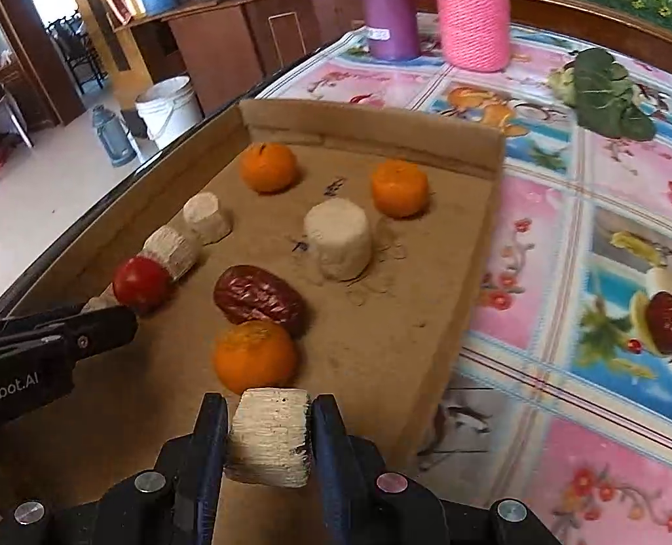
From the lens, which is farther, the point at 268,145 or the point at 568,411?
the point at 268,145

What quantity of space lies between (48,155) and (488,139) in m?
3.237

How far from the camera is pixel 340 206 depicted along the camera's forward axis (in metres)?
0.189

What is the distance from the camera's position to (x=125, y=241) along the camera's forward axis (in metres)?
0.232

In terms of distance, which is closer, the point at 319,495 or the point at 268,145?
the point at 319,495

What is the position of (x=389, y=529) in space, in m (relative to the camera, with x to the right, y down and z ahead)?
(0.013, 0.050, 0.068)

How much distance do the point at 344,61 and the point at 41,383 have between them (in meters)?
0.447

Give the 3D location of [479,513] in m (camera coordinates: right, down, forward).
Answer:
(0.034, 0.050, 0.072)

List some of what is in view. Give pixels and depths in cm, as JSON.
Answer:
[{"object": "orange", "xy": [255, 356], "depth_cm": 14.9}, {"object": "dark red date", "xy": [259, 302], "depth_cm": 17.1}, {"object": "shallow cardboard tray", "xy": [461, 268], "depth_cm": 19.8}, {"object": "red tomato", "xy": [141, 282], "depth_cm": 18.8}]

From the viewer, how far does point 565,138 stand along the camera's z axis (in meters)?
0.278

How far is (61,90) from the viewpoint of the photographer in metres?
2.689

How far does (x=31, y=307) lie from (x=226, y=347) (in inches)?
5.22

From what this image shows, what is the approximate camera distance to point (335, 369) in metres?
0.167

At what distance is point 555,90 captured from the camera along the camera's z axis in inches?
12.40

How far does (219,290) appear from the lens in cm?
17.9

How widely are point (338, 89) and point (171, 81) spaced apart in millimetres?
1735

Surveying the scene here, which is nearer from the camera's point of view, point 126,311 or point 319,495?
point 319,495

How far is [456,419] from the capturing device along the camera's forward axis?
150mm
